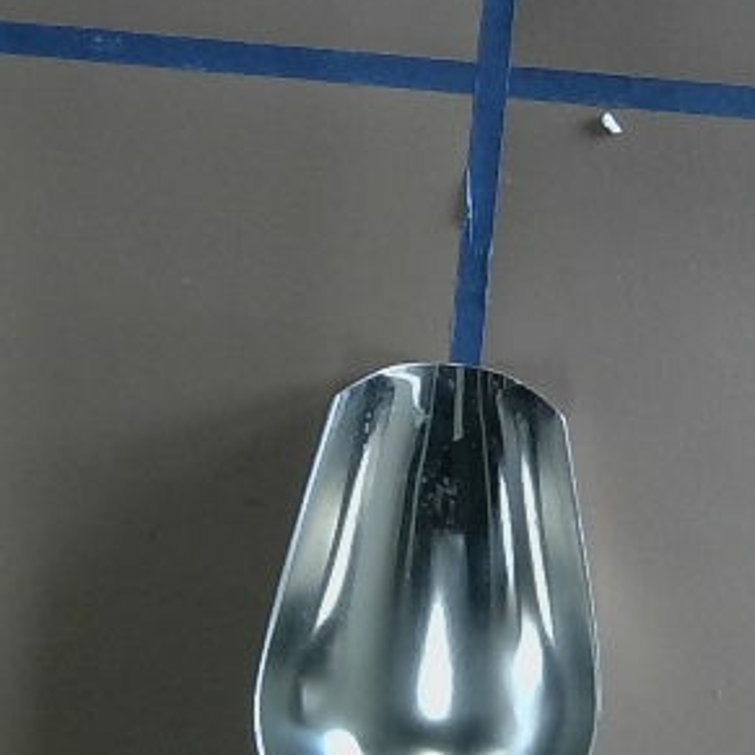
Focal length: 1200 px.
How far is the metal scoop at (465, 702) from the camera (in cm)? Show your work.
Physical size ≈ 9.7 cm
Edge pixels: (262, 657), (591, 730)
Apparent size = √((591 - 262)² + (730 - 657)²) = 337 px
Depth = focal length · physical size / apparent size = 1200 · 9.7 / 337 = 34.5 cm
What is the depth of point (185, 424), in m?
0.377
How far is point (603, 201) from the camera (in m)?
0.374
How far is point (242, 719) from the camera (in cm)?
37.9
